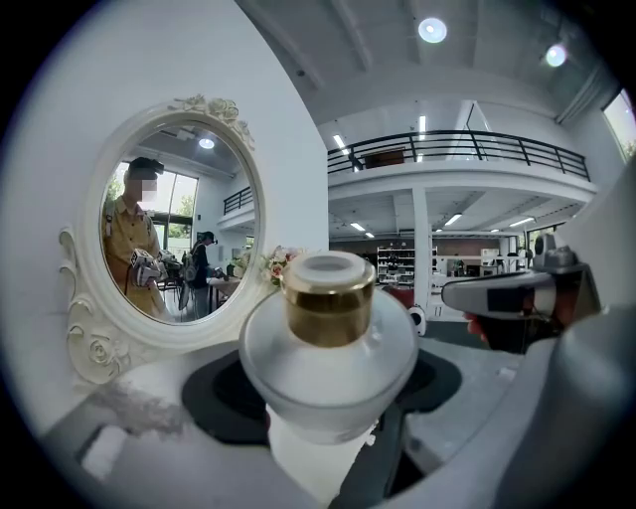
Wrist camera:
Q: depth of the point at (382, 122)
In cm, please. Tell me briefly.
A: The estimated depth of the point at (382, 122) from the camera is 339.1 cm.
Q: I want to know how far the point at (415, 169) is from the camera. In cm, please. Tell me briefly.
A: Looking through the camera, the point at (415, 169) is about 209.9 cm away.
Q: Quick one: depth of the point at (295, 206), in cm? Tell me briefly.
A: The distance between the lens and the point at (295, 206) is 68.3 cm.
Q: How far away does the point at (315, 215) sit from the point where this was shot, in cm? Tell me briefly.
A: The point at (315, 215) has a depth from the camera of 89.1 cm.
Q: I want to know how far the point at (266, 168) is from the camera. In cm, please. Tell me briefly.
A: From where the picture was taken, the point at (266, 168) is about 49.6 cm away.
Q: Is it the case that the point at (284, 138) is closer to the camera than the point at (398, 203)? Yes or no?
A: yes
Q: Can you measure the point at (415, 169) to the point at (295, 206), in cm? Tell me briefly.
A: The point at (415, 169) and the point at (295, 206) are 256.8 cm apart.
